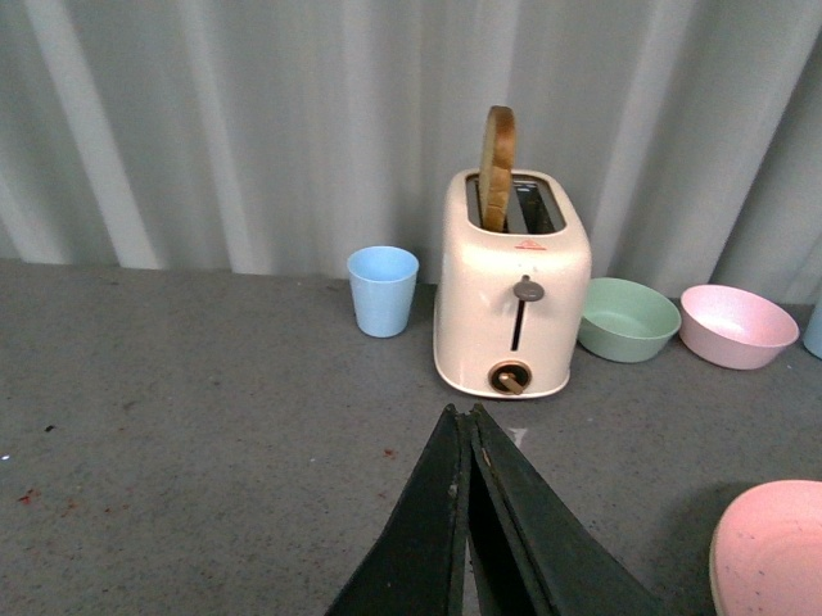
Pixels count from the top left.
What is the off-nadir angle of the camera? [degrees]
Around 57°.
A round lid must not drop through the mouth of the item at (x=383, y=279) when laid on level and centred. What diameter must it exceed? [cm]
Around 7.6 centimeters.
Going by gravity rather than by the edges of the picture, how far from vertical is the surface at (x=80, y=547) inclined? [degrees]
Around 90°.
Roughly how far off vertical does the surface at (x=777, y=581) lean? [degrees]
Around 85°.
